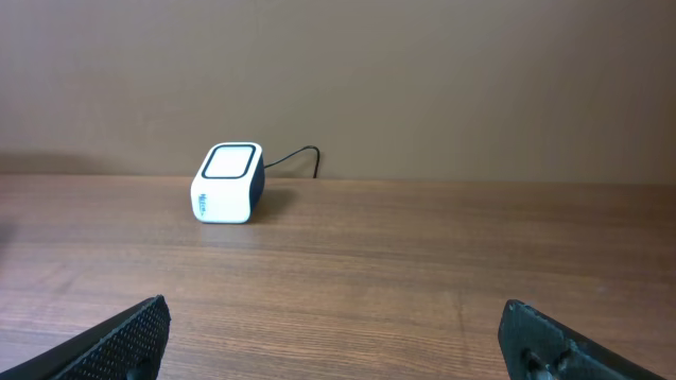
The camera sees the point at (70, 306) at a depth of 14.3 inches.
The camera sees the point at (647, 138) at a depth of 21.3 inches.
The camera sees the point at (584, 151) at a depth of 22.1 inches.
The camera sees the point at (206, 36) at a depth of 22.2 inches.
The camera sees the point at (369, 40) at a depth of 21.0 inches.
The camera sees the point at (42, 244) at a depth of 18.8 inches.
